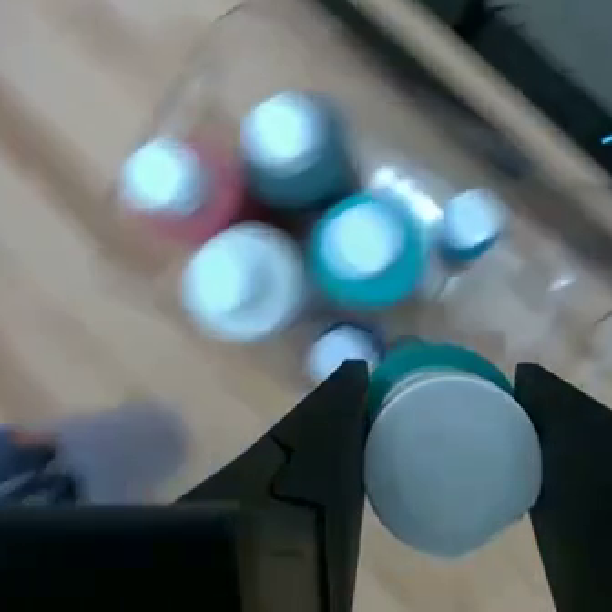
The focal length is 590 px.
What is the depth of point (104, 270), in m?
0.407
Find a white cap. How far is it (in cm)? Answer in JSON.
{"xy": [161, 186], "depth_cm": 23.5}
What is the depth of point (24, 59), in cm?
41.8
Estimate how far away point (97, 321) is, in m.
0.406
